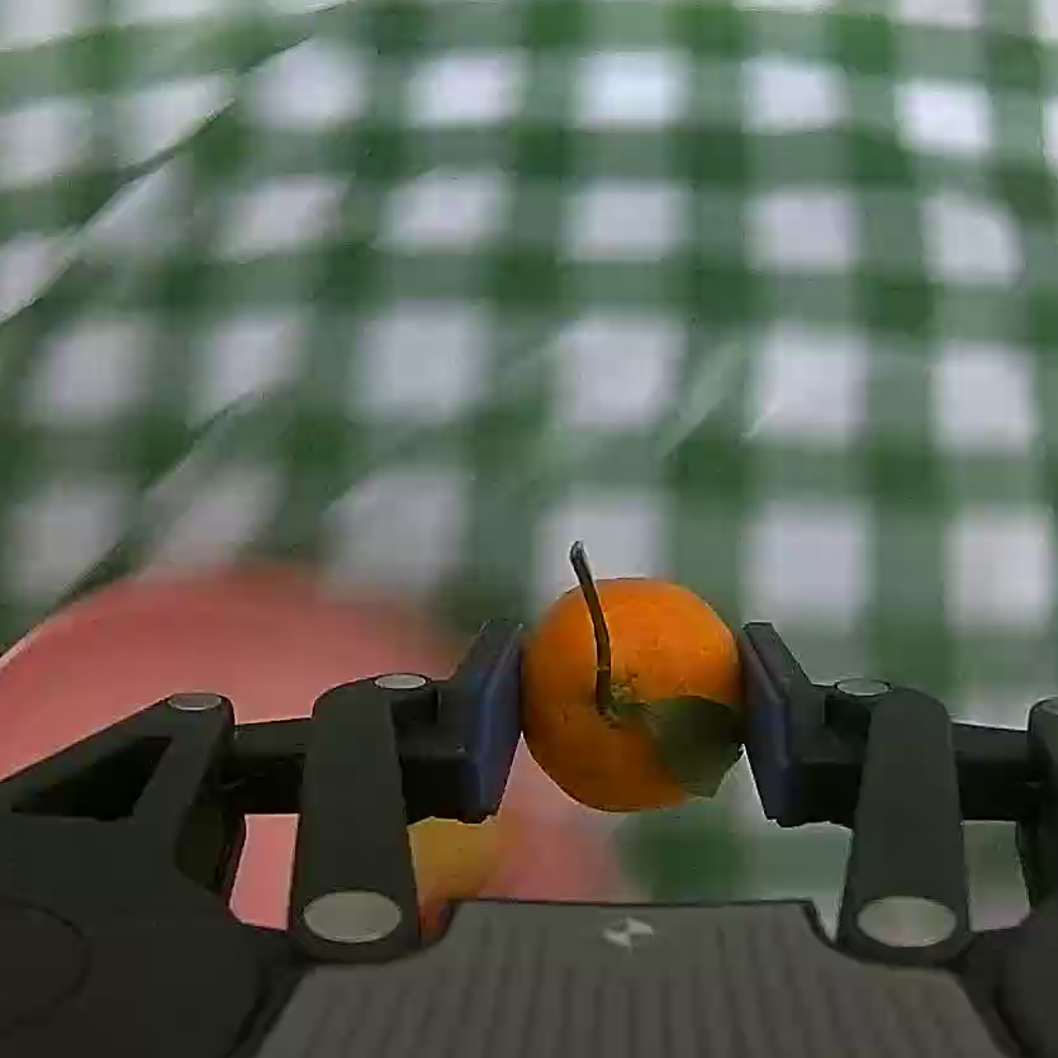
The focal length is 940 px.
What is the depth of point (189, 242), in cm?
29.4
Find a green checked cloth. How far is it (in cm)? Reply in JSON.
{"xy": [987, 126], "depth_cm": 33.2}
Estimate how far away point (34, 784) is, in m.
0.070
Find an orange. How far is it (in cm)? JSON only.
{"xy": [670, 645], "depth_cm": 13.0}
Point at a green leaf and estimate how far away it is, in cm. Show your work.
Location: (698, 738)
Endpoints: (660, 756), (730, 707)
Size in pixels = √((730 - 660)² + (756 - 707)²) = 85 px
True size ≈ 1.2 cm
Depth = focal length × true size / size in pixels = 940 × 1.2 / 85 = 13.3 cm
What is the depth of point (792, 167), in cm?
32.1
